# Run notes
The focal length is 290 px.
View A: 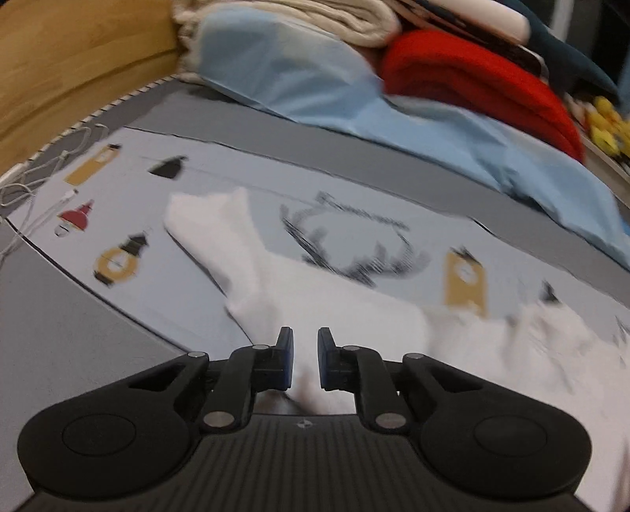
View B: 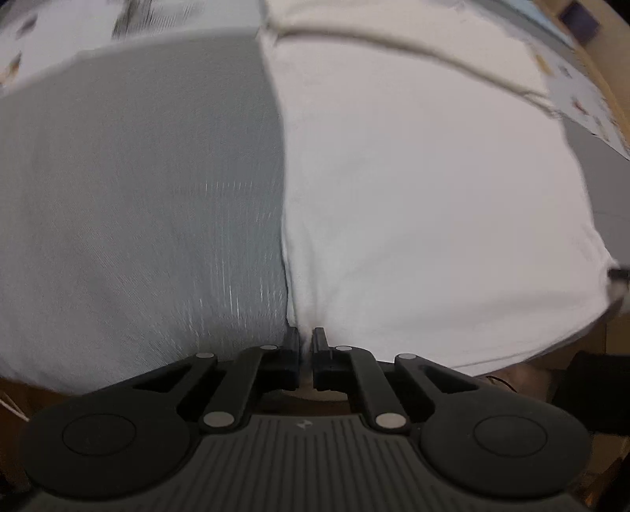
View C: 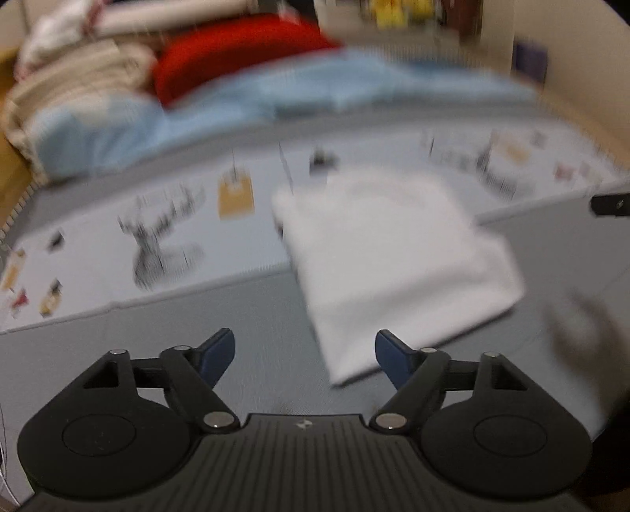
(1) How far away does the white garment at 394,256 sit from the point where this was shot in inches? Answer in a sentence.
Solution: That's 12.1 inches.
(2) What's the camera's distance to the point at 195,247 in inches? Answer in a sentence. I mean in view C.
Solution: I'd say 16.4 inches.
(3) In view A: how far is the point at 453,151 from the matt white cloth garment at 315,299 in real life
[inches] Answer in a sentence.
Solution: I get 17.7 inches.
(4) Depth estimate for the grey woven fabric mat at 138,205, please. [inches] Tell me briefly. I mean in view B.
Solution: Maybe 7.2 inches.
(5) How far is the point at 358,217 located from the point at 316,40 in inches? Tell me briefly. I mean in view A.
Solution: Roughly 15.6 inches in a straight line.
